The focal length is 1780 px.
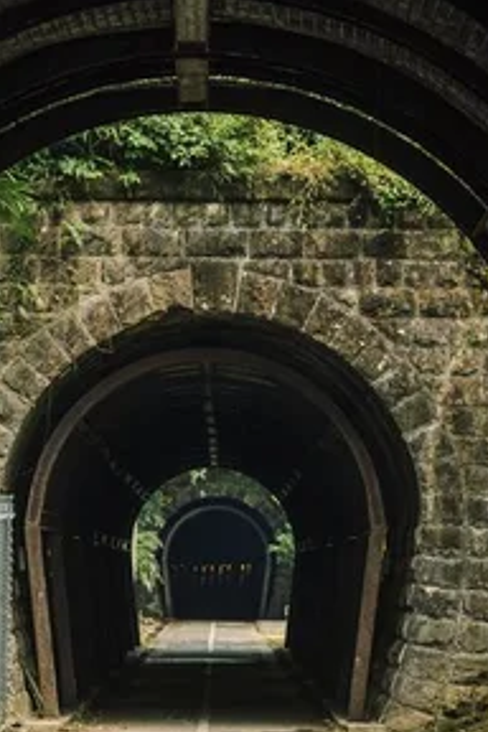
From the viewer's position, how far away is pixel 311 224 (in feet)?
54.5

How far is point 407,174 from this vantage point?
911cm

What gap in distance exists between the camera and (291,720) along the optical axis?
19182 mm

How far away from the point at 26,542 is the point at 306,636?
12.7m

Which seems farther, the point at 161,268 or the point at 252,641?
the point at 252,641

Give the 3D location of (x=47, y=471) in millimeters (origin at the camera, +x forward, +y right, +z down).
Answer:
(18145, -2007, 1073)

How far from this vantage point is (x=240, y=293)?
16.4 meters

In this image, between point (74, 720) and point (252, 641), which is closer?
point (74, 720)

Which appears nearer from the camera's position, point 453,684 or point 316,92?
point 316,92

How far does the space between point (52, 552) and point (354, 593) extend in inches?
145

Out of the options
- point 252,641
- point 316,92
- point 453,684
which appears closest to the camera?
point 316,92

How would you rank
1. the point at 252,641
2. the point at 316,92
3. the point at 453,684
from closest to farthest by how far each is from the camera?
the point at 316,92
the point at 453,684
the point at 252,641

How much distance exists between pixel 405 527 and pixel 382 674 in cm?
145

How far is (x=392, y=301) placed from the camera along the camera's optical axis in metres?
16.5

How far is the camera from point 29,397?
16.5 meters

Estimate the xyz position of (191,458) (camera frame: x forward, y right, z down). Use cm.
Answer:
(3384, -99, 176)

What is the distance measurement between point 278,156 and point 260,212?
1.93 ft

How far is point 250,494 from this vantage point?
53776 millimetres

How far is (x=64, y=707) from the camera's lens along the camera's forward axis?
18.5 meters

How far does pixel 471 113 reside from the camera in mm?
8199

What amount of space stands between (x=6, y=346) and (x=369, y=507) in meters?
4.32

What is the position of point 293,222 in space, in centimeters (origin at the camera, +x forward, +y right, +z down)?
(1664, 46, -135)

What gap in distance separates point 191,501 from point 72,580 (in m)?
33.2
